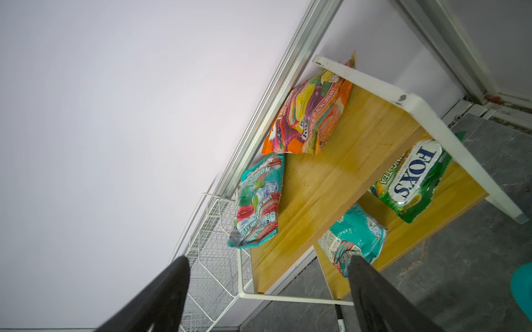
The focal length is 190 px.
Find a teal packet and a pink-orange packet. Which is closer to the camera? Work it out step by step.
Teal packet: pixel (259, 201), depth ≈ 26.4 cm
Pink-orange packet: pixel (311, 115), depth ≈ 22.9 cm
Comparison: 22.9 < 26.4
Answer: pink-orange packet
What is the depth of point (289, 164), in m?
0.303
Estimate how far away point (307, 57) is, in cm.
30.1
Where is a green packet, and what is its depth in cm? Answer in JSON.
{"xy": [414, 181], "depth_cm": 27.5}
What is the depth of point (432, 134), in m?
0.154
